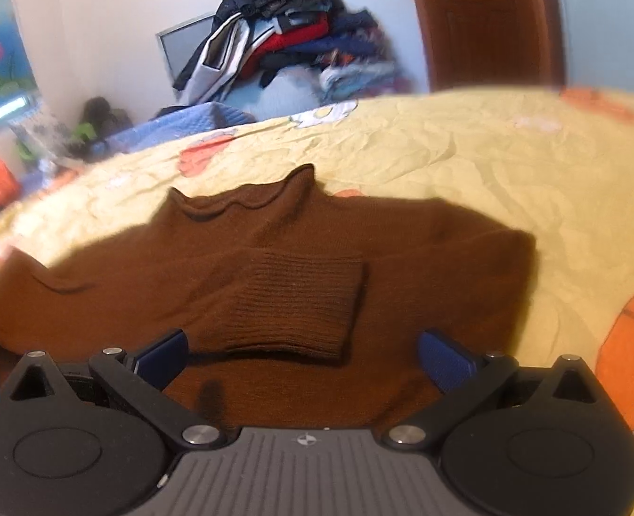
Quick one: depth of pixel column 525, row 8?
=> Its depth is about 1600 mm.
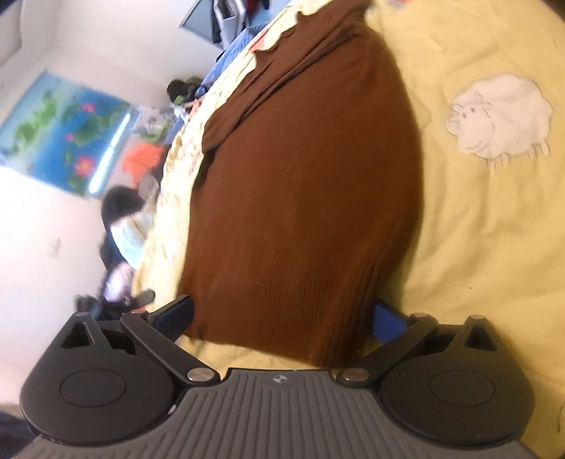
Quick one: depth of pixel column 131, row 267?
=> Its depth is about 954 mm.
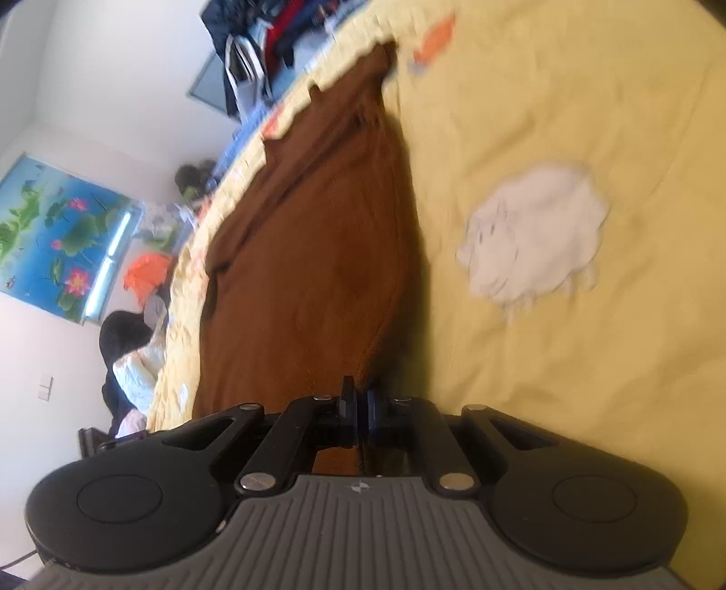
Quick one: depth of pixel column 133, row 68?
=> Its depth is about 1825 mm.
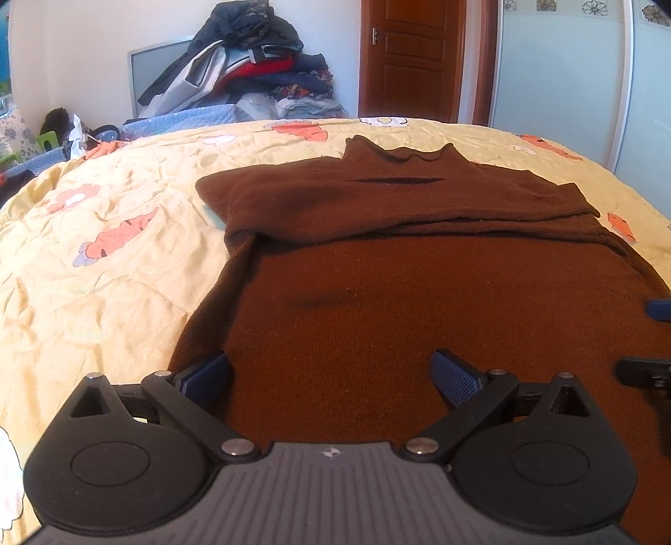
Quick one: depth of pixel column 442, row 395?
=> Its depth is about 129 mm.
